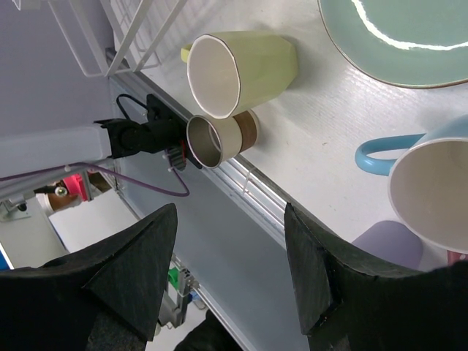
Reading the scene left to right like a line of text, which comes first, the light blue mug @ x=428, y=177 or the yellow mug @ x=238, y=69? the yellow mug
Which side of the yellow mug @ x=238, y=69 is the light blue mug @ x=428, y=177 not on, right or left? left
